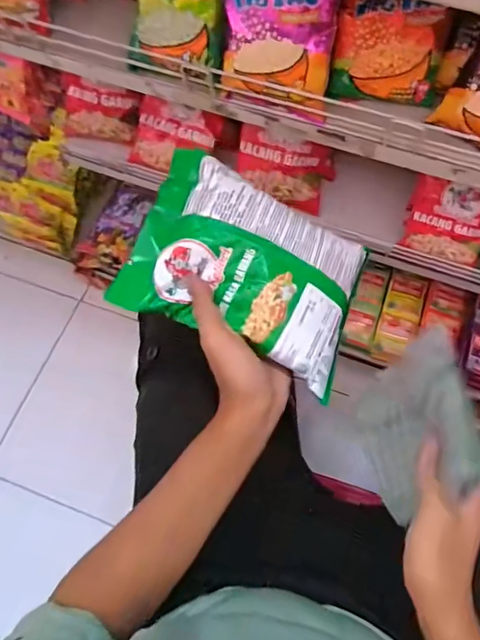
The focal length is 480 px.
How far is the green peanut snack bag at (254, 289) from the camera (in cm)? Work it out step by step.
Edge pixels: (143, 222), (344, 315)
Actual span ≈ 19.0 cm
Apparent span = √((344 − 143)² + (315 − 222)²) = 221 px
Depth = focal length × actual span / apparent span = 480 × 19.0 / 221 = 41.3 cm
